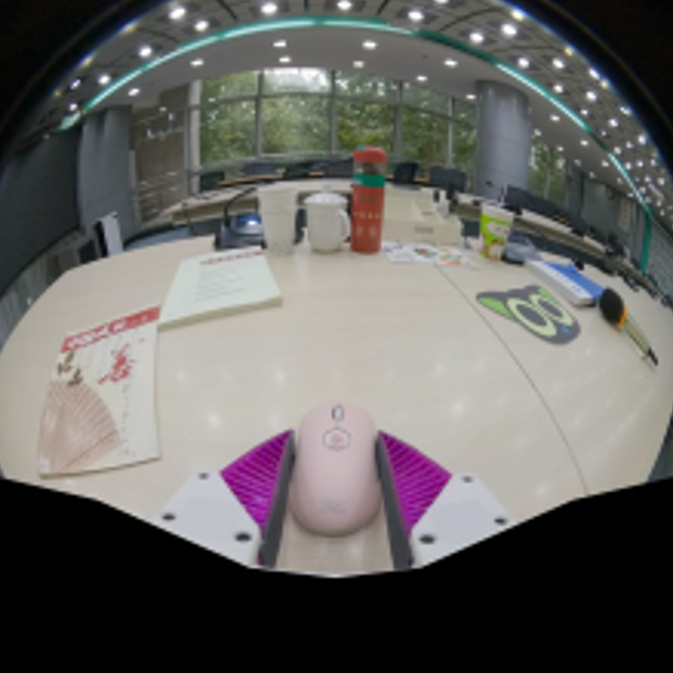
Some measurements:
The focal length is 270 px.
> Please estimate how far the point at column 367, row 527 lies from the point at column 422, row 287.
A. 0.21 m B. 0.36 m
B
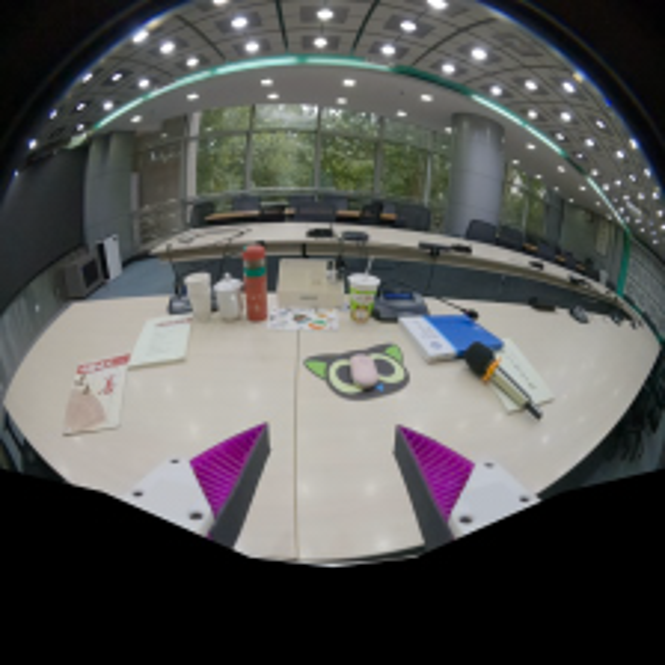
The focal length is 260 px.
> Please estimate how far the point at column 218, row 138 lies from the point at column 203, row 345.
A. 0.95 m B. 1.69 m C. 5.41 m D. 3.03 m
C
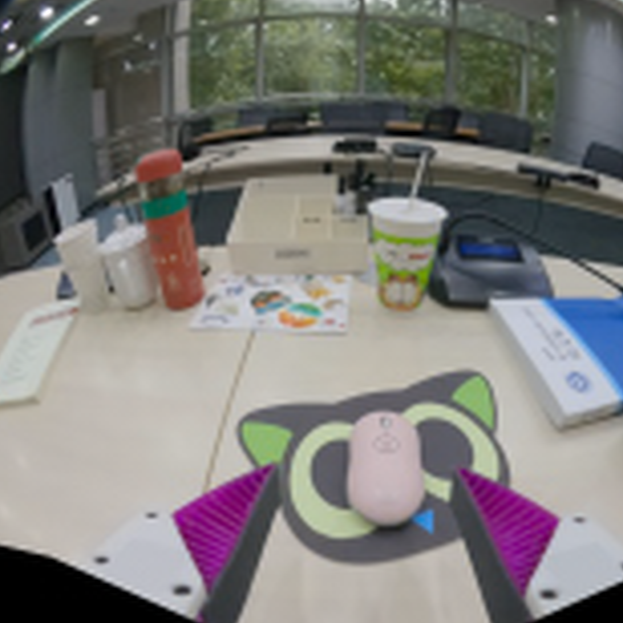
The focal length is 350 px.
> Please estimate how far the point at column 305, row 309 lies from the point at column 491, row 475.
A. 0.31 m B. 0.44 m
A
